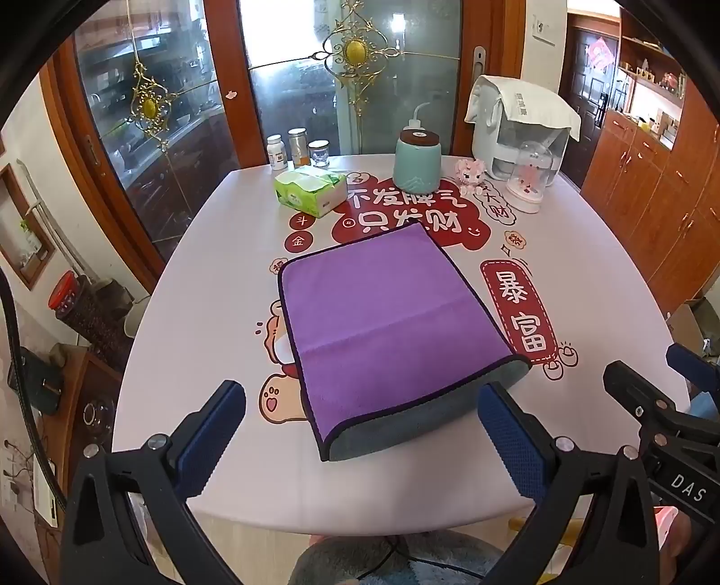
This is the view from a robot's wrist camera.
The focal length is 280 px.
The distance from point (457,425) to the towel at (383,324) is 6.9 inches.
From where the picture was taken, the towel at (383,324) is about 15.5 inches away.
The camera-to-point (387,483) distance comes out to 10.6 inches.
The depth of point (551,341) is 14.2 inches.
